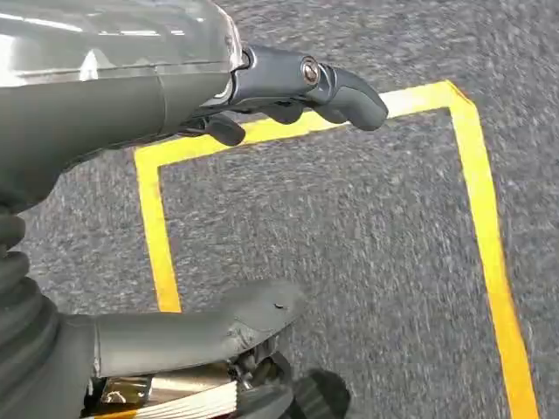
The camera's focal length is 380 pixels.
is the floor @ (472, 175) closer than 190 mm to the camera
nope
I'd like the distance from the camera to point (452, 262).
388 mm
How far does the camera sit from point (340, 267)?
400 mm
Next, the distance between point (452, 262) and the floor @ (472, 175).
94 mm
